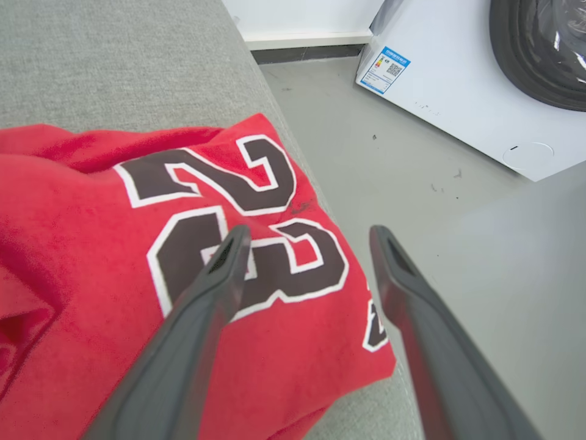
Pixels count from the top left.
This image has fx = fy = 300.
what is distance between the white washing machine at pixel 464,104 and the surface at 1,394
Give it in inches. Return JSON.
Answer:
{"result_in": 34.6}
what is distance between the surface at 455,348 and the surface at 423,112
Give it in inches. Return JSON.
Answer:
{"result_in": 31.5}
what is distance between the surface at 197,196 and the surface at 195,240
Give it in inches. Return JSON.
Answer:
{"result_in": 0.7}
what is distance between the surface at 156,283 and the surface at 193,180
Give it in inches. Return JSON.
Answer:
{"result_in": 1.7}
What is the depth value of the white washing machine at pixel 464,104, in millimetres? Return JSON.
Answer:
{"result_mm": 717}
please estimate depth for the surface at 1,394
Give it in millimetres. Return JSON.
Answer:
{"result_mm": 78}
